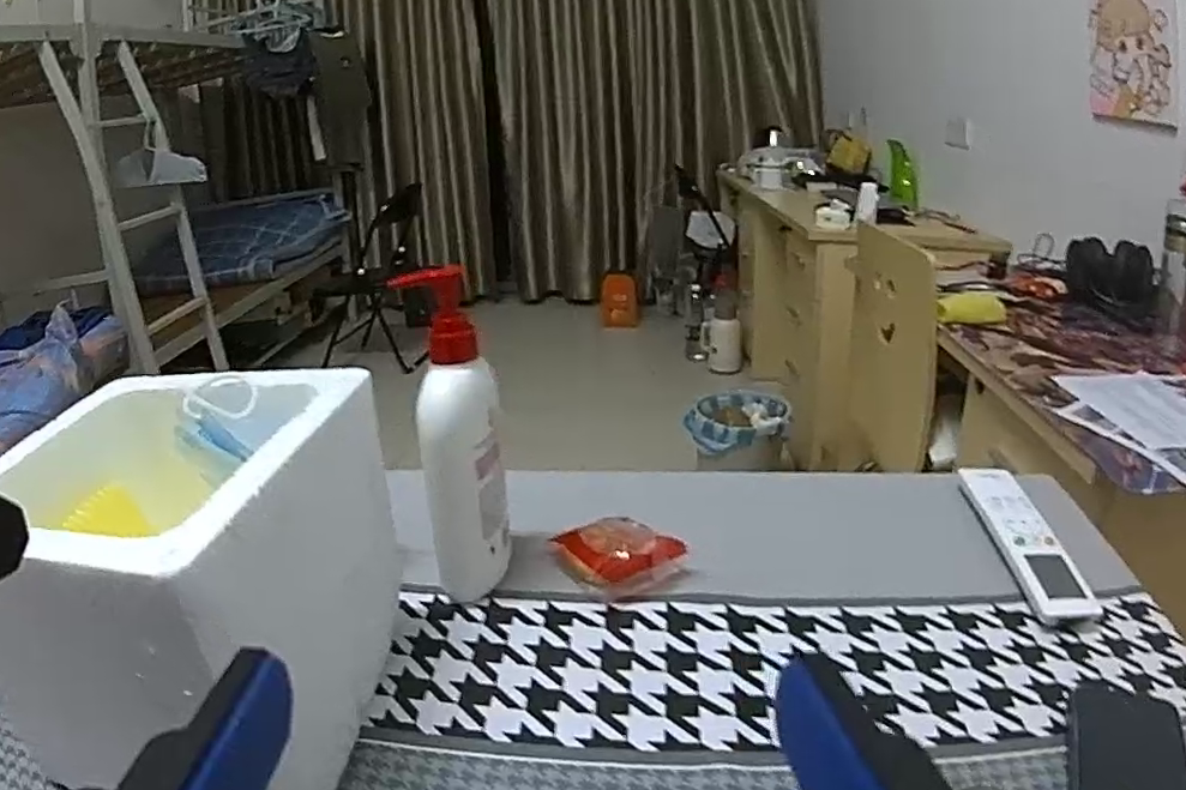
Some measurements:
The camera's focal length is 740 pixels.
1. In standard pixel coordinates, does the red snack packet located at (613, 552) have a smaller x-coordinate than the white remote?
A: no
B: yes
B
2. In a frame centered on the red snack packet located at (613, 552) with image x pointing right, is the x coordinate of the white remote positive or negative?
A: negative
B: positive
B
